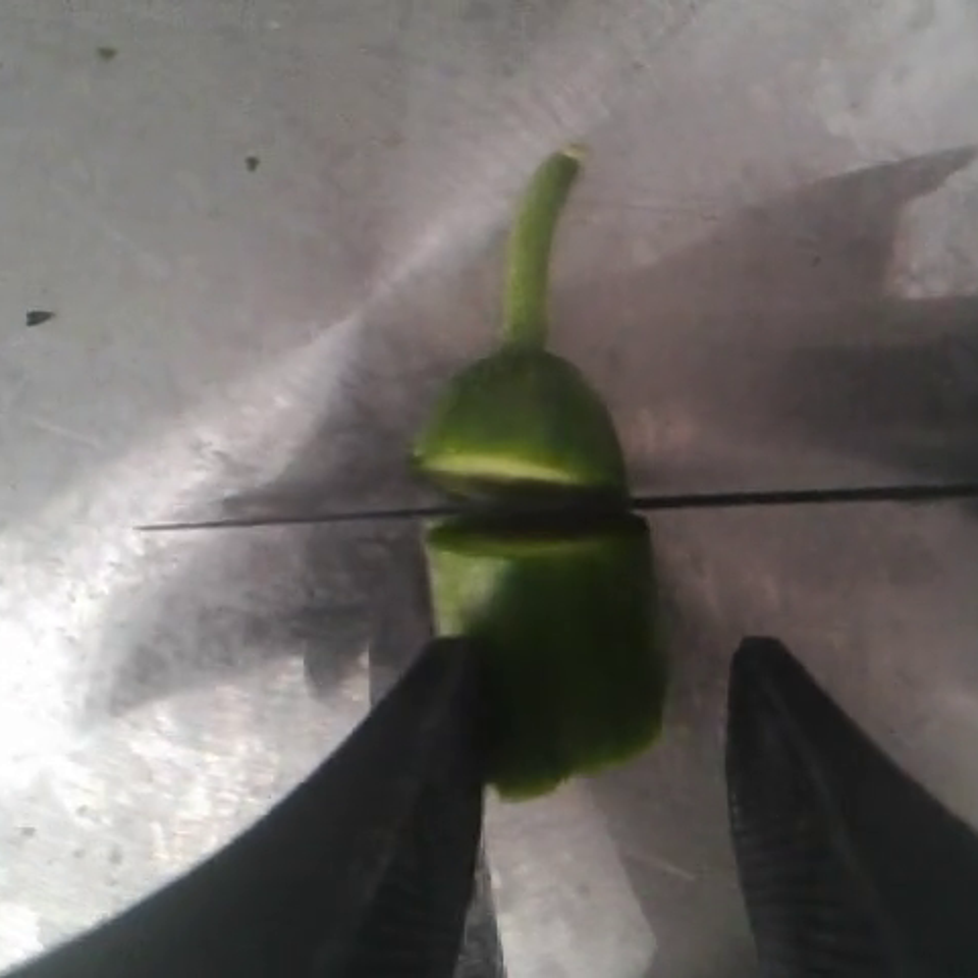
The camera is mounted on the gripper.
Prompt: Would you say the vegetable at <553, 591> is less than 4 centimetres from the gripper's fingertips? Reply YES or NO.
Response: YES

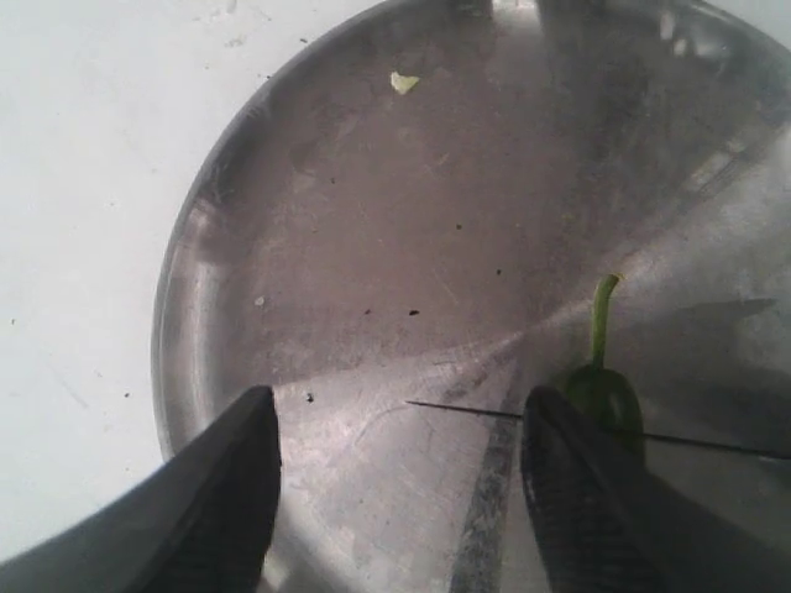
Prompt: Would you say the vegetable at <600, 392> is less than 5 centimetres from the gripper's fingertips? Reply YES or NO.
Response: NO

